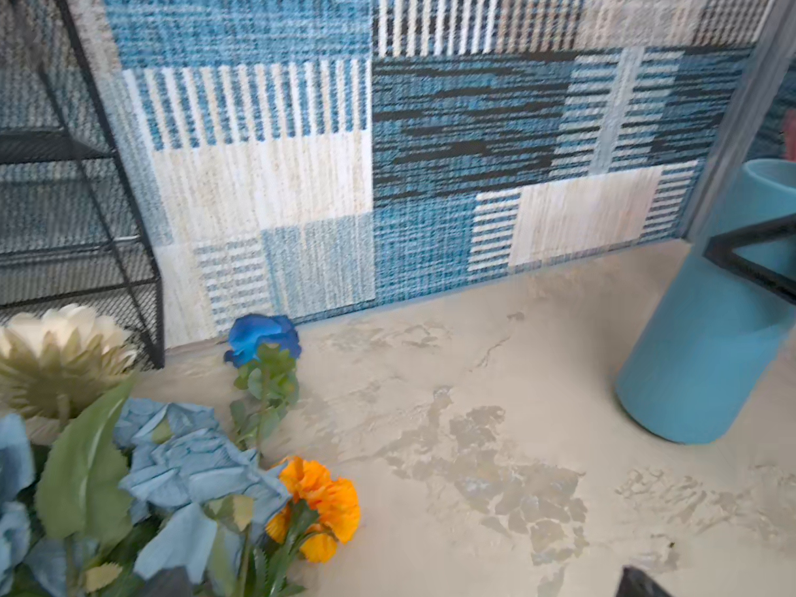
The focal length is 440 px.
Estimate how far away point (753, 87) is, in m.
0.62
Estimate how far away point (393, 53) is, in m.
0.43
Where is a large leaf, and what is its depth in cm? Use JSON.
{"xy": [77, 492], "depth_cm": 23.1}
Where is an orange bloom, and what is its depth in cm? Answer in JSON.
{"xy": [329, 495], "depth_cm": 30.4}
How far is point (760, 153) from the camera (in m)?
0.64
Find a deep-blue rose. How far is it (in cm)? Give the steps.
Location: (260, 329)
Edges: (228, 343), (296, 332)
Size in pixels = sqrt((296 - 228)**2 + (343 - 332)**2) = 69 px
Real size ~ 6.1 cm
Distance from the camera = focal length * real size / size in pixels = 440 * 6.1 / 69 = 38.9 cm
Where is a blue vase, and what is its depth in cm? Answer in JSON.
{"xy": [717, 329], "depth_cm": 33.4}
